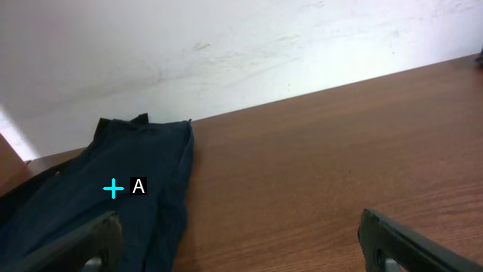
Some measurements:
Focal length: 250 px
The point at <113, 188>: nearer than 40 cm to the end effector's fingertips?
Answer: yes
